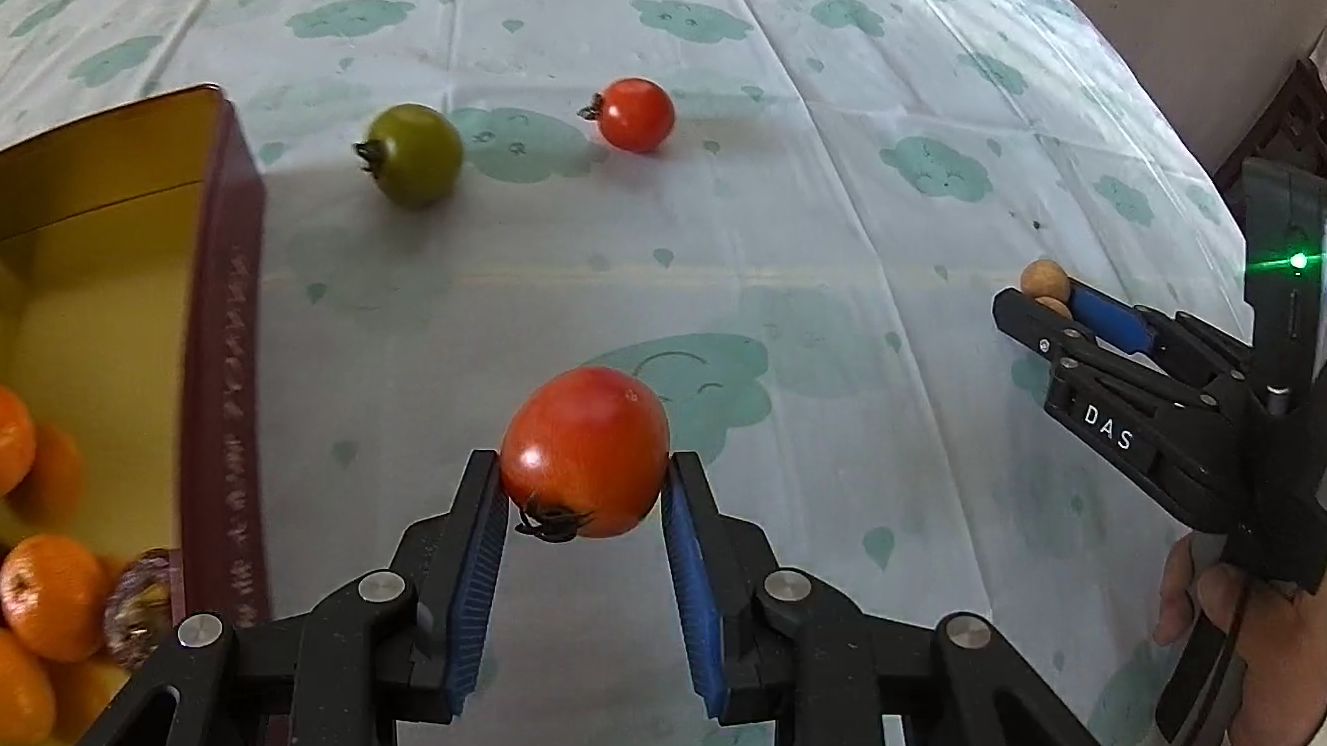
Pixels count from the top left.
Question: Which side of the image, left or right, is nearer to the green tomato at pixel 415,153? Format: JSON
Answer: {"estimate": "left"}

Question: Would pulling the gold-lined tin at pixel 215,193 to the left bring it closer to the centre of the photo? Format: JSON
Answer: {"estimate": "no"}

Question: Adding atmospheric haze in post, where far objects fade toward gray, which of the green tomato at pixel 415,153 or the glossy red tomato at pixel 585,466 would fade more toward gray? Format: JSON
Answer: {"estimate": "the green tomato"}

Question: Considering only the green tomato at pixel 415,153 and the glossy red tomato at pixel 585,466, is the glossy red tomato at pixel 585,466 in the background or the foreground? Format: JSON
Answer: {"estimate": "the foreground"}

